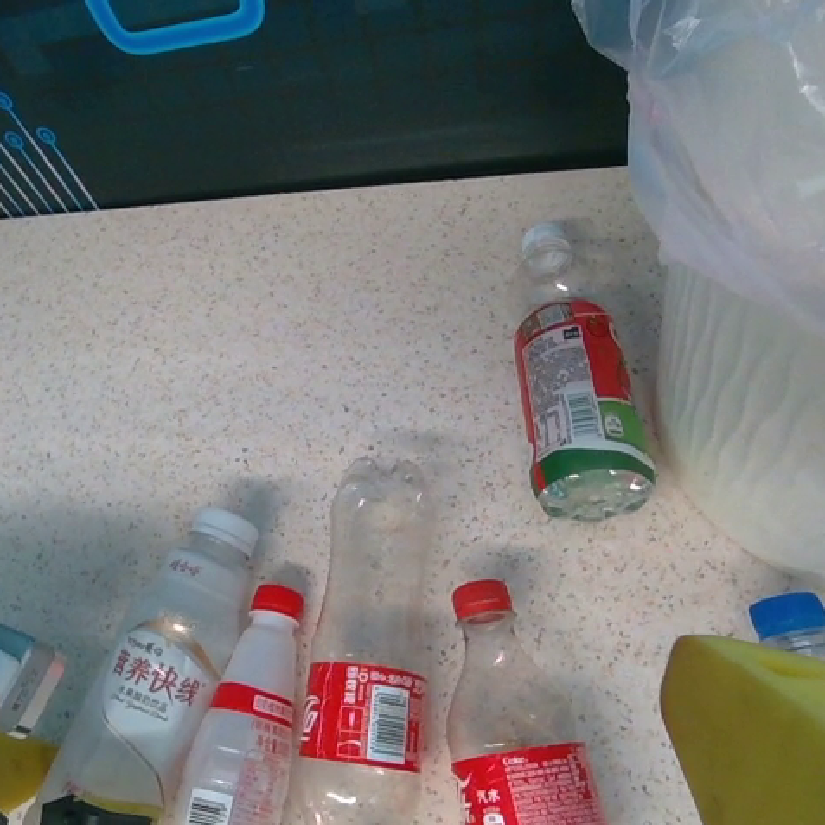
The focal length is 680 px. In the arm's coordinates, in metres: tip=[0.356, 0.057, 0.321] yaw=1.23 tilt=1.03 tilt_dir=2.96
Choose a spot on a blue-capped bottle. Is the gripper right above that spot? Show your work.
Blue-capped bottle: pixel (794, 618)
Spot straight below the gripper: (475, 783)
Error right in the picture ≈ 0.152 m
Error up in the picture ≈ 0.063 m
Picture right, in the arm's axes = (cos(yaw), sin(yaw)) = (cos(1.23), sin(1.23)) = (0.334, 0.942)
Picture up, in the arm's axes = (-sin(yaw), cos(yaw)) = (-0.942, 0.334)
Move = error right × picture right + error up × picture up = 0.152 × (0.334, 0.942) + 0.063 × (-0.942, 0.334) = (-0.009, 0.164) m
New position = tip + move = (0.356, 0.057) + (-0.009, 0.164) = (0.347, 0.221) m
Distance to move = √((-0.009)² + 0.164²) = 0.164 m
Lined up (within 0.02 m)? 0.164 ≥ 0.02, so no
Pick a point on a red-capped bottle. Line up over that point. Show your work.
Red-capped bottle: pixel (504, 692)
Spot straight below the gripper: (475, 783)
Error right in the picture ≈ 0.017 m
Error up in the picture ≈ 0.039 m
Picture right, in the arm's axes = (cos(yaw), sin(yaw)) = (cos(1.23), sin(1.23)) = (0.334, 0.942)
Picture up, in the arm's axes = (-sin(yaw), cos(yaw)) = (-0.942, 0.334)
Move = error right × picture right + error up × picture up = 0.017 × (0.334, 0.942) + 0.039 × (-0.942, 0.334) = (-0.031, 0.029) m
New position = tip + move = (0.356, 0.057) + (-0.031, 0.029) = (0.325, 0.086) m
Distance to move = √((-0.031)² + 0.029²) = 0.042 m
Lined up before moving (within 0.02 m)? 0.042 ≥ 0.02, so no
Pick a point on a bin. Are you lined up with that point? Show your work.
Bin: pixel (746, 398)
Spot straight below the gripper: (475, 783)
Error right in the picture ≈ 0.123 m
Error up in the picture ≈ 0.120 m
Picture right, in the arm's axes = (cos(yaw), sin(yaw)) = (cos(1.23), sin(1.23)) = (0.334, 0.942)
Picture up, in the arm's axes = (-sin(yaw), cos(yaw)) = (-0.942, 0.334)
Move = error right × picture right + error up × picture up = 0.123 × (0.334, 0.942) + 0.120 × (-0.942, 0.334) = (-0.072, 0.156) m
New position = tip + move = (0.356, 0.057) + (-0.072, 0.156) = (0.284, 0.213) m
Distance to move = √((-0.072)² + 0.156²) = 0.172 m
Lined up (within 0.02 m)? 0.172 ≥ 0.02, so no
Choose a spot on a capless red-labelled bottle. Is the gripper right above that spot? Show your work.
Capless red-labelled bottle: pixel (369, 659)
Spot straight below the gripper: (475, 783)
Error right in the picture ≈ -0.046 m
Error up in the picture ≈ 0.057 m
Picture right, in the arm's axes = (cos(yaw), sin(yaw)) = (cos(1.23), sin(1.23)) = (0.334, 0.942)
Picture up, in the arm's axes = (-sin(yaw), cos(yaw)) = (-0.942, 0.334)
Move = error right × picture right + error up × picture up = -0.046 × (0.334, 0.942) + 0.057 × (-0.942, 0.334) = (-0.069, -0.024) m
New position = tip + move = (0.356, 0.057) + (-0.069, -0.024) = (0.287, 0.033) m
Distance to move = √((-0.069)² + (-0.024)²) = 0.073 m
Lined up (within 0.02 m)? 0.073 ≥ 0.02, so no
